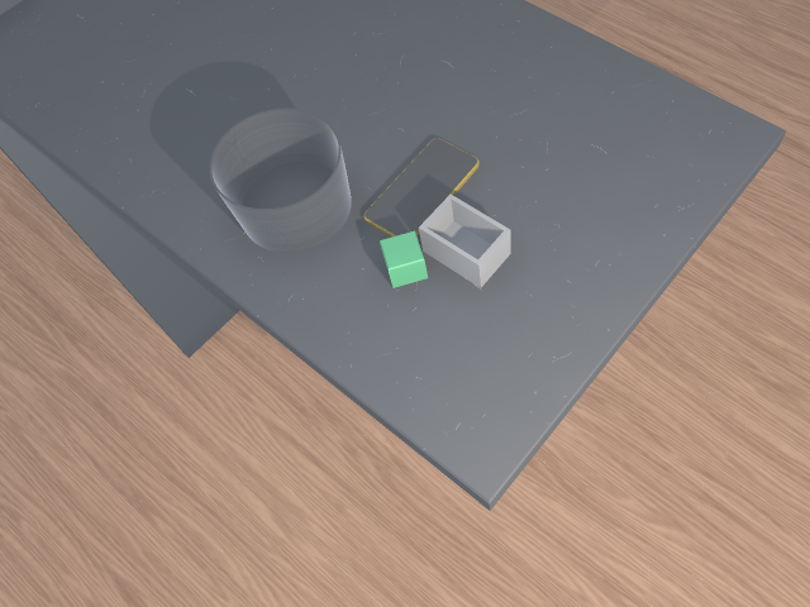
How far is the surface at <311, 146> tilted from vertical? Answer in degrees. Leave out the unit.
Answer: 4
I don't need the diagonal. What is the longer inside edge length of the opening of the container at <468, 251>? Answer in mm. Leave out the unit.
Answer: 70
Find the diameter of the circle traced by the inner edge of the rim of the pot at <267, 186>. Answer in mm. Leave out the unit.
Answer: 133
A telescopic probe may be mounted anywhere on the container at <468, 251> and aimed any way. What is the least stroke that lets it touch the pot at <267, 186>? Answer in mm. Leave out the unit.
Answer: 95
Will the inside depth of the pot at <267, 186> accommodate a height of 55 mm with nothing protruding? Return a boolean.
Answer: True
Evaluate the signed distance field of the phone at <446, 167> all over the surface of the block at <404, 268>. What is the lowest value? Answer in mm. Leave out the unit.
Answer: 10
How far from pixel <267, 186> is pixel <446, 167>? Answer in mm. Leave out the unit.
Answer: 207
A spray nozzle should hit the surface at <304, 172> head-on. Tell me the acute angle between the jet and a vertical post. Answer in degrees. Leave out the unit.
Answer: 0
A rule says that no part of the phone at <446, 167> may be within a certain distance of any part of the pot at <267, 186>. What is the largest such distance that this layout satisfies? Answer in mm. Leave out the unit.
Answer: 18
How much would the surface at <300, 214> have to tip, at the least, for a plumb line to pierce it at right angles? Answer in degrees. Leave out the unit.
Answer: 87
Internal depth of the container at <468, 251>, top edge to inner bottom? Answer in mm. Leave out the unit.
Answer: 41
